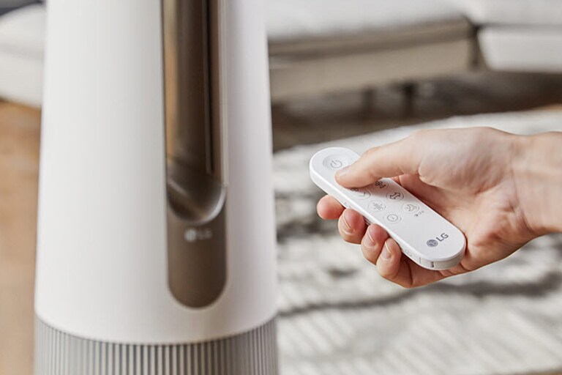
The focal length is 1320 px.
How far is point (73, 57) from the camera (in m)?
0.91
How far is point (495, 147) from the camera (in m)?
0.94
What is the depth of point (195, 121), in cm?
91.8
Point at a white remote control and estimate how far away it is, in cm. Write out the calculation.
Pixel: (392, 212)
Edges: (313, 156), (461, 258)
Apparent size = sqrt((461 - 313)^2 + (258 - 156)^2) = 180 px
Actual size ≈ 12.3 cm
Distance = focal length * actual size / apparent size = 1320 * 12.3 / 180 = 90.2 cm
